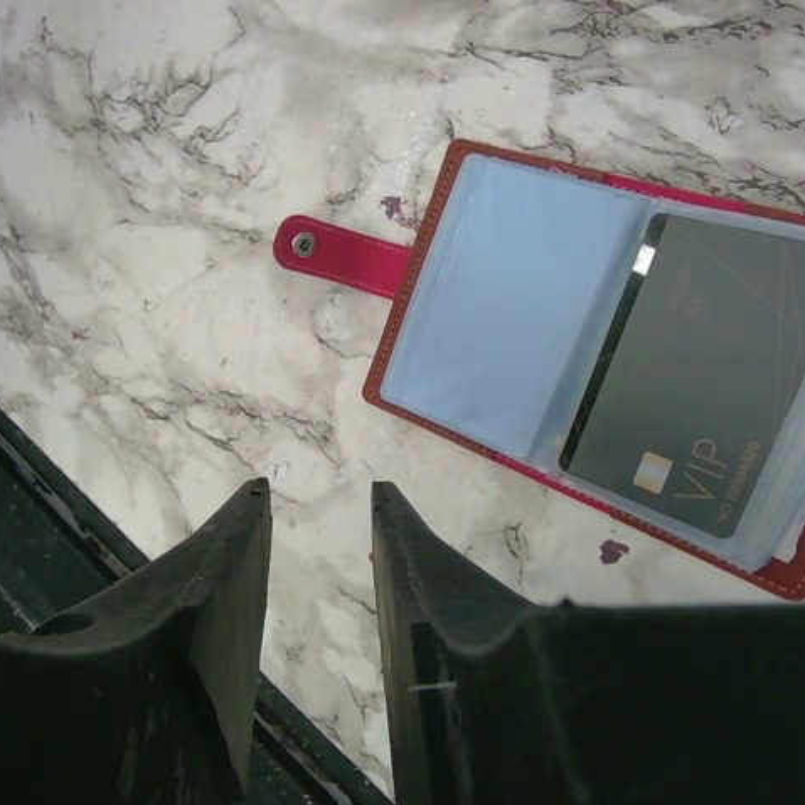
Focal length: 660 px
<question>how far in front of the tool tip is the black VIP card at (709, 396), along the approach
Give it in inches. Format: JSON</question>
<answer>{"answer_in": 1.7}</answer>
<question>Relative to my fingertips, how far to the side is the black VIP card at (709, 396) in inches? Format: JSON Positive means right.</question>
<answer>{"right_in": 4.4}</answer>
